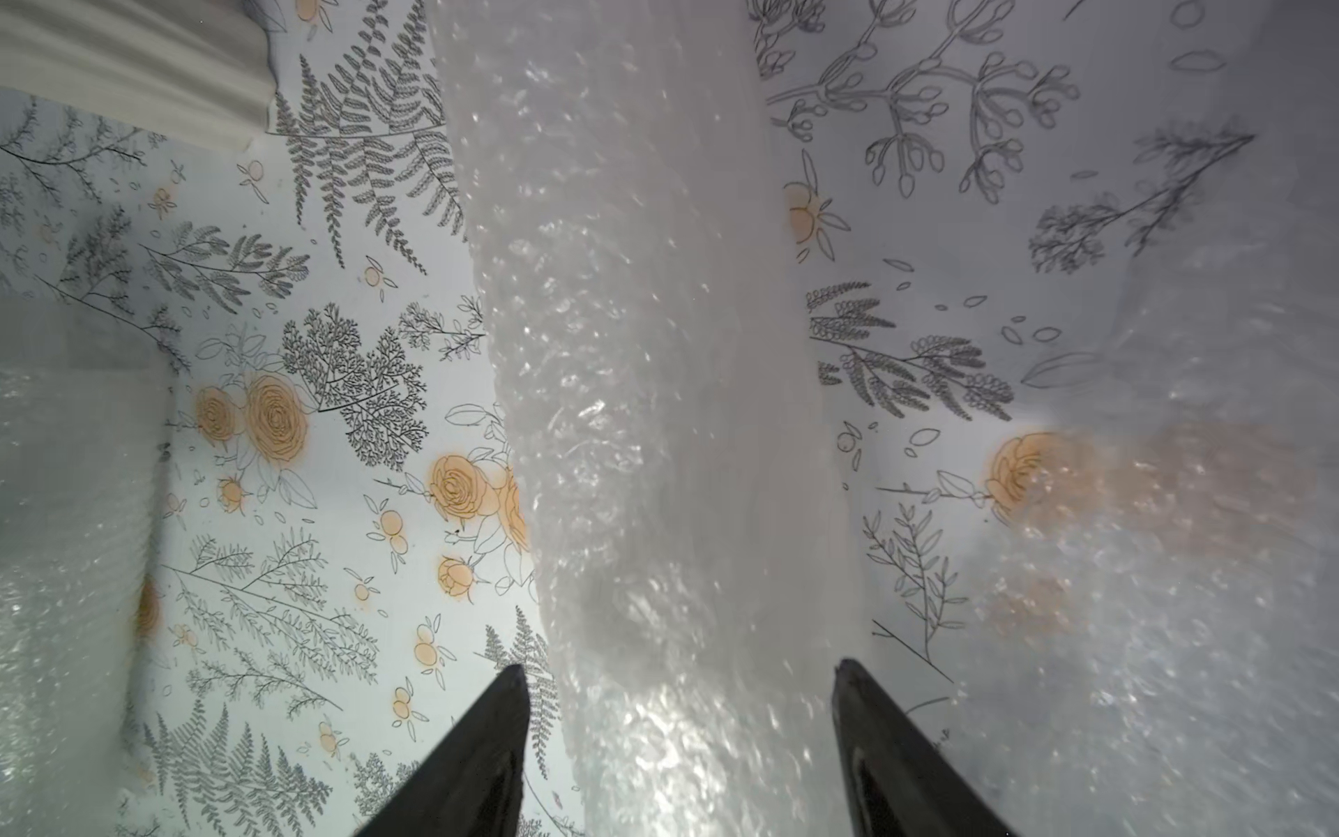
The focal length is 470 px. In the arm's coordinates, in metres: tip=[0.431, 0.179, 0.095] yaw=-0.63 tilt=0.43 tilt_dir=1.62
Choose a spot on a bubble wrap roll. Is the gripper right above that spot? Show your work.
Bubble wrap roll: pixel (662, 660)
Going straight down, the gripper lands at: (739, 541)
Offset right in the image ≈ -0.005 m
Offset up in the image ≈ 0.001 m
Image right, in the arm's axes = (cos(yaw), sin(yaw)) = (cos(-0.63), sin(-0.63)) = (0.808, -0.589)
Image up, in the arm's axes = (-sin(yaw), cos(yaw)) = (0.589, 0.808)
Move = offset right * image right + offset up * image up = -0.005 * (0.808, -0.589) + 0.001 * (0.589, 0.808) = (-0.003, 0.004) m
Target = tip + move = (0.431, 0.179) + (-0.003, 0.004) = (0.428, 0.183) m
Length of the move = sqrt((-0.003)^2 + 0.004^2) = 0.005 m
Lined up (within 0.02 m)? 0.005 < 0.02, so yes
